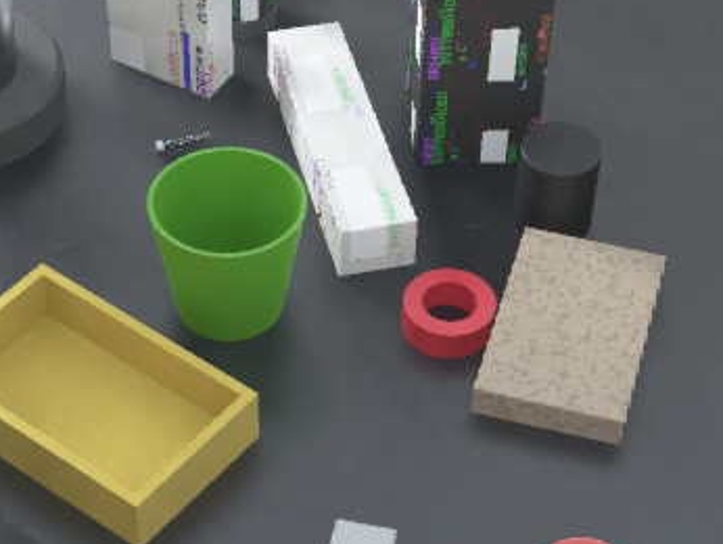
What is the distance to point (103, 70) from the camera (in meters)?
1.366

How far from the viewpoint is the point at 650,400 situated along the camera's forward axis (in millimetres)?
1177

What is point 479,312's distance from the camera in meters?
1.195

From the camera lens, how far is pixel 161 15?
132.2 centimetres

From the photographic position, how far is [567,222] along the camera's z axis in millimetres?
1249

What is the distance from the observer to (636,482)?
1.135m

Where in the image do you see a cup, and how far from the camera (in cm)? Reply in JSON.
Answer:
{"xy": [228, 218], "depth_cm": 122.0}

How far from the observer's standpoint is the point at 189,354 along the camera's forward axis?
1.143 meters
